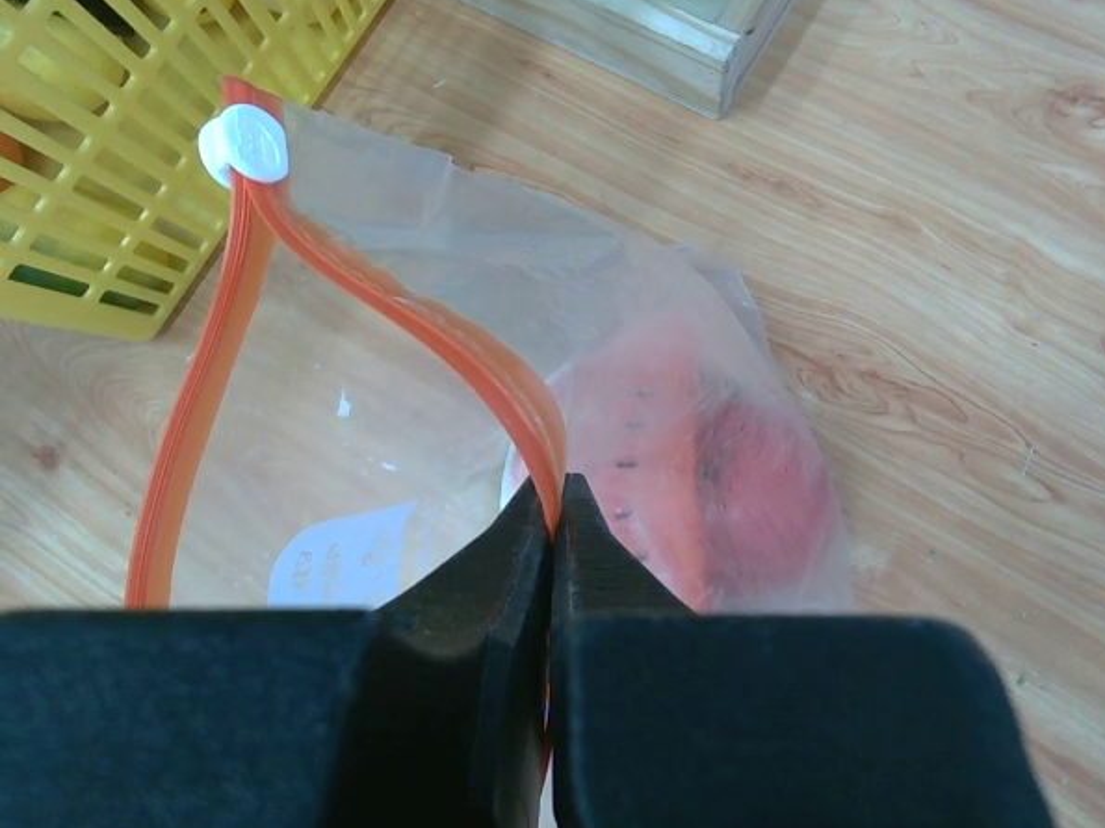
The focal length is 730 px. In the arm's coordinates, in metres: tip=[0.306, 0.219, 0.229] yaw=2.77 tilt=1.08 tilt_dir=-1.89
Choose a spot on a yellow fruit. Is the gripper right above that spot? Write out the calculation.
Yellow fruit: pixel (64, 77)
Where the gripper would land: (617, 526)
Gap right in the image ~ -0.203 m
Gap up in the image ~ 0.163 m
Image right, in the arm's axes = (cos(yaw), sin(yaw)) = (cos(2.77), sin(2.77)) = (-0.932, 0.363)
Image up, in the arm's axes = (-sin(yaw), cos(yaw)) = (-0.363, -0.932)
Move = gap right * image right + gap up * image up = -0.203 * (-0.932, 0.363) + 0.163 * (-0.363, -0.932) = (0.130, -0.226) m
Goal = tip + move = (0.306, 0.219) + (0.130, -0.226) = (0.436, -0.007) m
Distance to move = sqrt(0.130**2 + (-0.226)**2) = 0.261 m
Lined up (within 0.02 m)? 0.261 >= 0.02, so no
